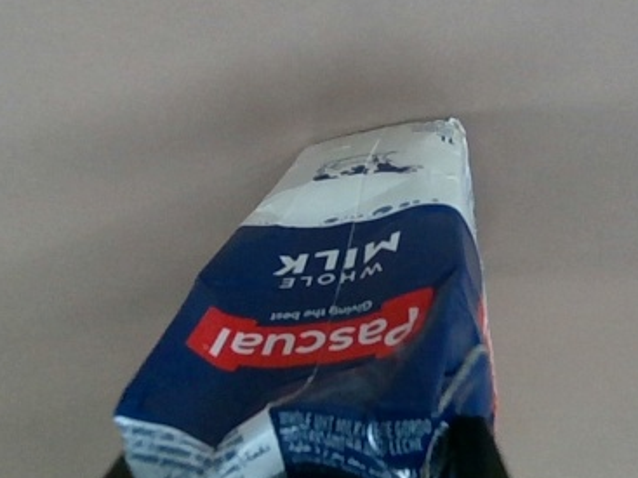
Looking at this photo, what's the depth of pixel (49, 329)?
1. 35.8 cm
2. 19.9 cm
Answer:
1
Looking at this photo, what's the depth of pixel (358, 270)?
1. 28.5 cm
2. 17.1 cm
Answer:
2
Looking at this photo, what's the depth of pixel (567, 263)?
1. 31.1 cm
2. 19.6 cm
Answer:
1
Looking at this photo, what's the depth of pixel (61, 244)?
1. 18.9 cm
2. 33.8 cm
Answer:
2
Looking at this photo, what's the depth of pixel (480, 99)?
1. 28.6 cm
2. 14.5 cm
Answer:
1
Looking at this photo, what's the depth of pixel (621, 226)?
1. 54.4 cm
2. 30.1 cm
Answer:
2
